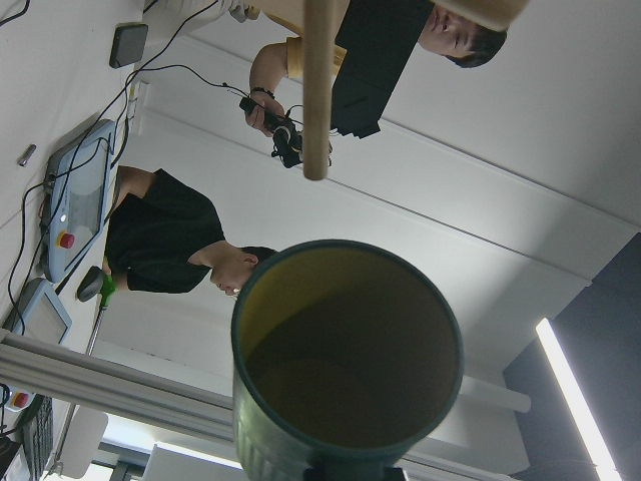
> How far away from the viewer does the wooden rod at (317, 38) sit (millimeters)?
142
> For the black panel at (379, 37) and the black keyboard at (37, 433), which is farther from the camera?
black keyboard
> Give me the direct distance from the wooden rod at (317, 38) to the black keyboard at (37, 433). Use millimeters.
1394
